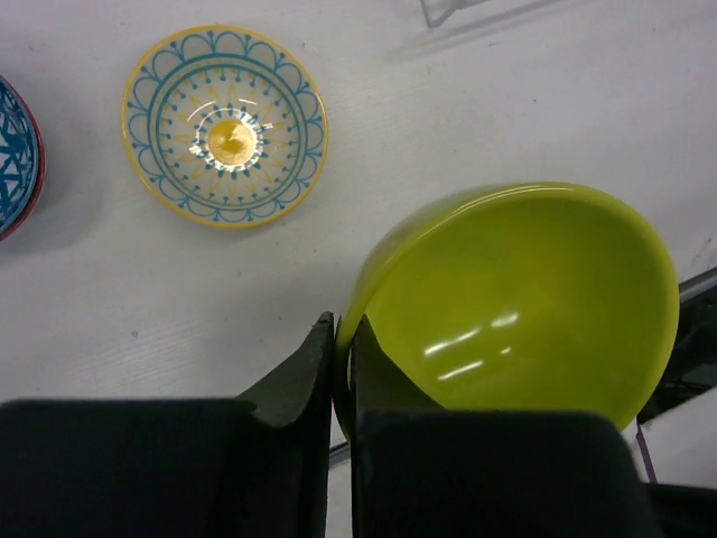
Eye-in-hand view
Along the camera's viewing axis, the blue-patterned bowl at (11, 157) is 0.227 m out.
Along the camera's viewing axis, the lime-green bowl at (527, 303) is 0.175 m out.
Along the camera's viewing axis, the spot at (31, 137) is 0.231 m out.
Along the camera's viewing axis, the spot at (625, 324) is 0.153 m out.
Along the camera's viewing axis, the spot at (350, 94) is 0.338 m out.
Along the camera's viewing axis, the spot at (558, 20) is 0.378 m out.
